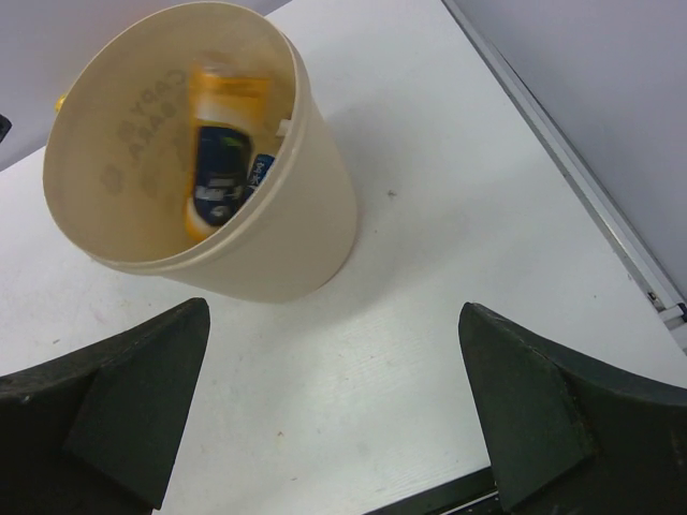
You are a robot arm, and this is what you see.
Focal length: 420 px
- With fingertips that can travel 18 cm in a straight line, would the gripper fail to reach the blue label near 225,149?
= Yes
- Is the claw currently positioned left of the beige bin near 115,176?
= No
- Advancing 55 cm: do the gripper fingertips pass the beige bin near 115,176?
= Yes
